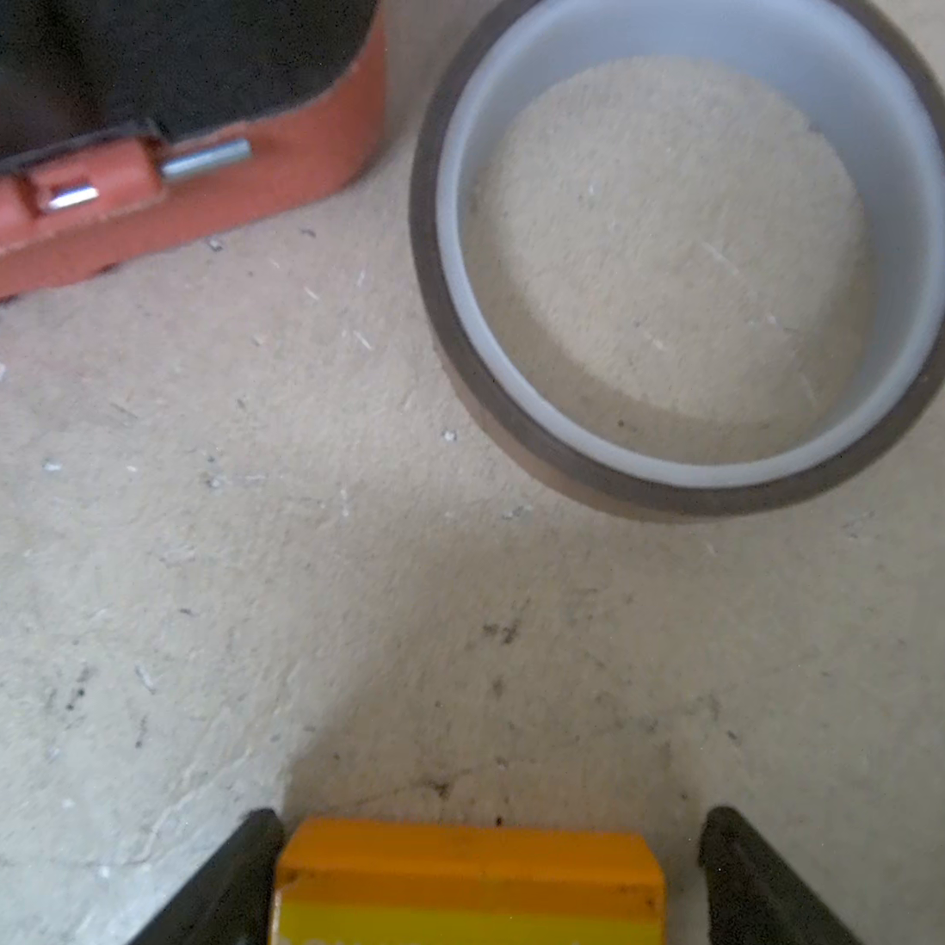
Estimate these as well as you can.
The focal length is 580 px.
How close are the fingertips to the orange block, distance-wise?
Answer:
19mm
